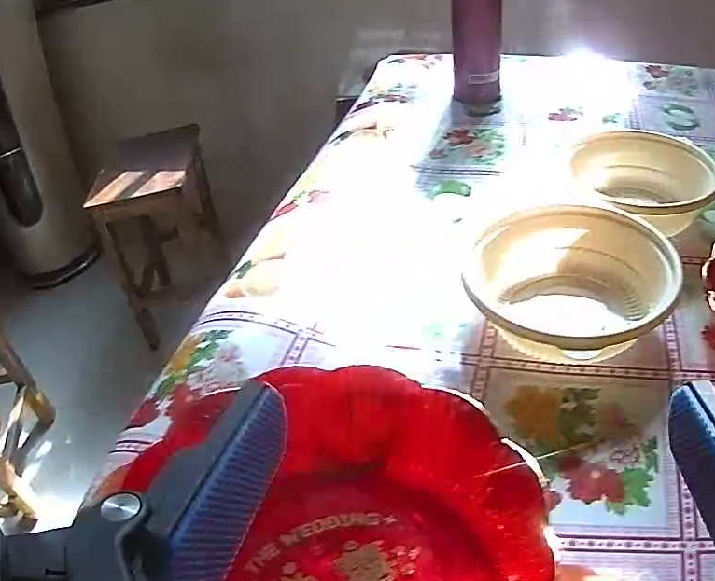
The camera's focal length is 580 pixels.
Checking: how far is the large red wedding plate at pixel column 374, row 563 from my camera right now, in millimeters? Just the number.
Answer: 261
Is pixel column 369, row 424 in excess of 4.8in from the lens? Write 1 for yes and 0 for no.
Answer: 1
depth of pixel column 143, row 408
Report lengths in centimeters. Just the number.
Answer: 36.2
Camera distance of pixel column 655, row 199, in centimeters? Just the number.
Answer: 46.6
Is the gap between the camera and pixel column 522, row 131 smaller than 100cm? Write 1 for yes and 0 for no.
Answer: 1
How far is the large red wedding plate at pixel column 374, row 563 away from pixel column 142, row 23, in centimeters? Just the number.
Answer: 176.7
